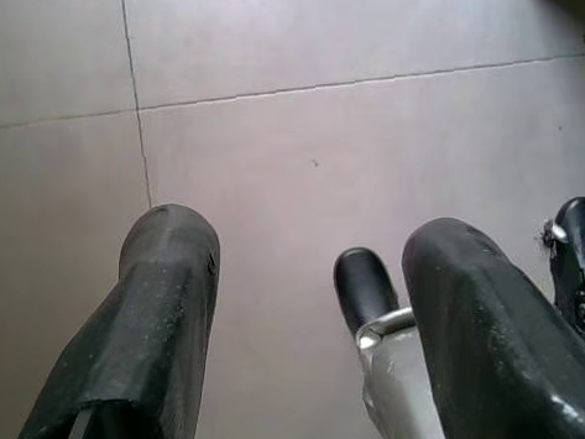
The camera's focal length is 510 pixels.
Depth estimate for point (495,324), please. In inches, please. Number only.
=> 2.6
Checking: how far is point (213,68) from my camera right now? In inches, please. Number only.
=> 25.4
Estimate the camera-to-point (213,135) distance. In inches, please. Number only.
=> 25.8
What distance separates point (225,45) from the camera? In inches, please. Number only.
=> 25.3
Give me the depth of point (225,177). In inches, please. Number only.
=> 26.0
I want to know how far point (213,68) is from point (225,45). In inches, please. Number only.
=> 1.3
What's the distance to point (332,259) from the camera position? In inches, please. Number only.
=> 26.1
